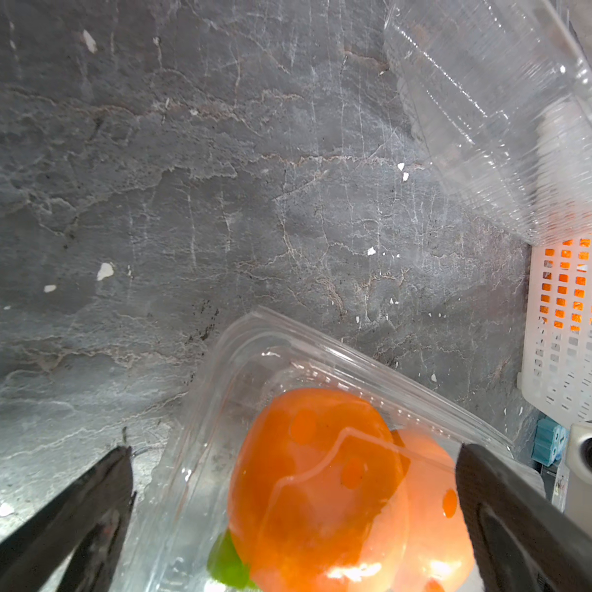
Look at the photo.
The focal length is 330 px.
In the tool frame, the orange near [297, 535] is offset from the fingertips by 0.0 centimetres left, 2.9 centimetres down and 0.1 centimetres back.
